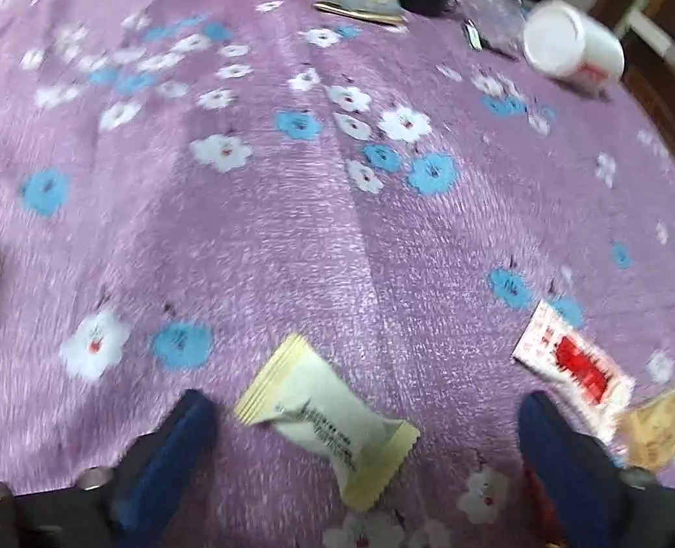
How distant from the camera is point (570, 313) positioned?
6.80 inches

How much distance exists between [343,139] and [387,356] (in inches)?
4.24

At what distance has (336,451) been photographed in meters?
0.109

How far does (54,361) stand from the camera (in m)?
0.107

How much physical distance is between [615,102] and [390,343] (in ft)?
1.619

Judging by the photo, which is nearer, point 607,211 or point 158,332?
point 158,332

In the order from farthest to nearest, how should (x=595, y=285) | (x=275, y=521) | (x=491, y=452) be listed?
(x=595, y=285), (x=491, y=452), (x=275, y=521)

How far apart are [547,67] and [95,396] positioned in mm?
451

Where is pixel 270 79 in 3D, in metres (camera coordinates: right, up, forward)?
(-0.039, 0.110, 0.206)

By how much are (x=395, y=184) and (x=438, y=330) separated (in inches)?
2.95

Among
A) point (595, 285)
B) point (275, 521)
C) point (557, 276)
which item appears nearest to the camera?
point (275, 521)

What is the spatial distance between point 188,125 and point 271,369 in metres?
0.121

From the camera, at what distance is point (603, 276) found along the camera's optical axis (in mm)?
209

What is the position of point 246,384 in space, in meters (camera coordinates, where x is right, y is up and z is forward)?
(-0.030, -0.036, 0.126)

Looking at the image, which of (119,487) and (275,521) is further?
(275,521)

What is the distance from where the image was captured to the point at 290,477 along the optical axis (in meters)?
0.114

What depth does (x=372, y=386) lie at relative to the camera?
0.137 m

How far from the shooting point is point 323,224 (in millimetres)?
162

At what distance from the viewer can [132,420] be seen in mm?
107

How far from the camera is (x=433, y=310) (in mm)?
160

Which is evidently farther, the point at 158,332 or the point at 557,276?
the point at 557,276

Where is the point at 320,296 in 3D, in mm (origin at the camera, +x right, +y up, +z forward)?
(-6, -8, 148)

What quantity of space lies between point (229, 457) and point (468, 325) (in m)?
0.109
